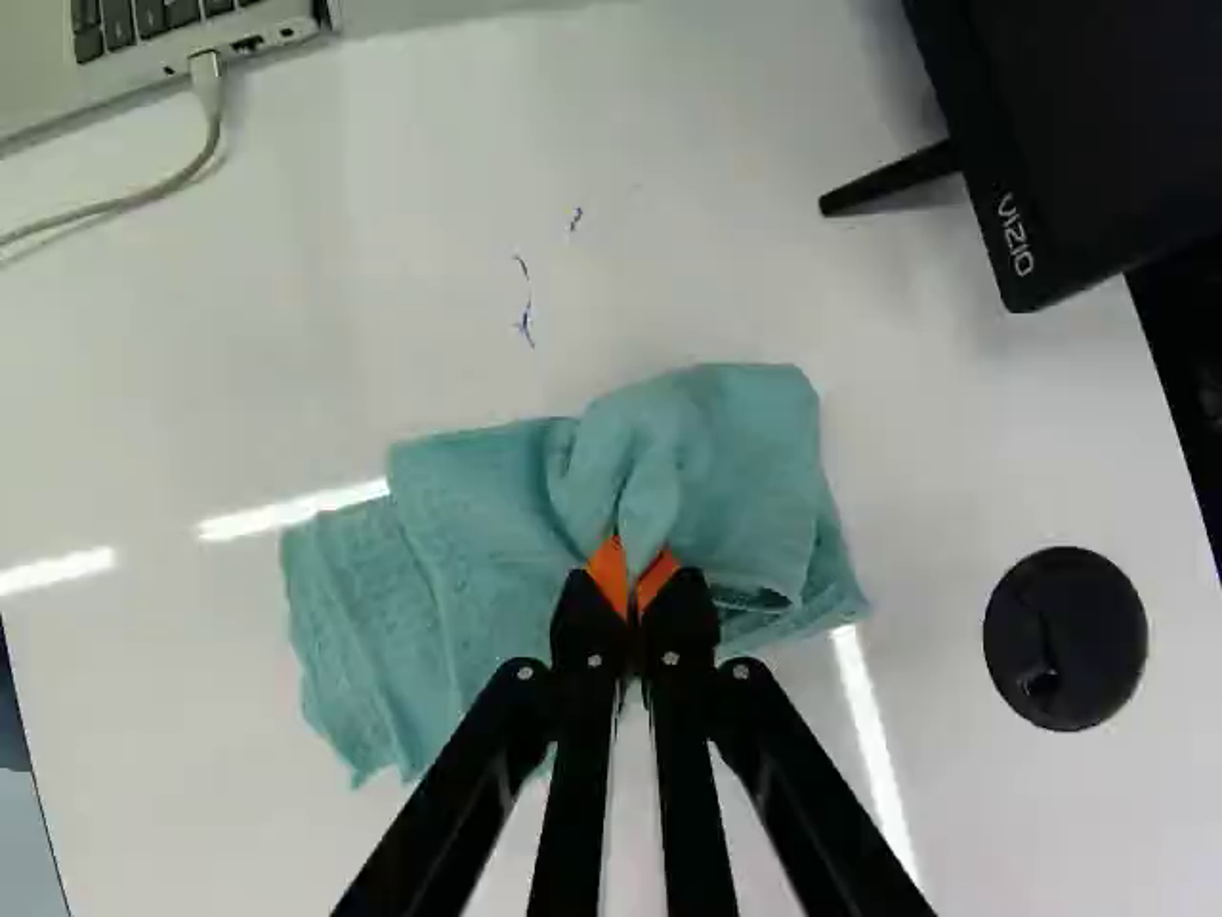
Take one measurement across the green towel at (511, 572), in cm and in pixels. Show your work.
Real size ≈ 24.1 cm
Edges: (296, 650), (819, 462)
Size in the image = √((819 - 296)² + (650 - 462)²) = 556 px
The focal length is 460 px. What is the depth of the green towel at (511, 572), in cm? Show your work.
Distance = focal length · real size / size in the image = 460 · 24.1 / 556 = 19.9 cm
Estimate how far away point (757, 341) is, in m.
0.23
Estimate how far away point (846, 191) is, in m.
0.23
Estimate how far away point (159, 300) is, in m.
0.22
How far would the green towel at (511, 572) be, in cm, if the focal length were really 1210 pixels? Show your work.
Distance = focal length · real size / size in the image = 1210 · 24.1 / 556 = 52.4 cm
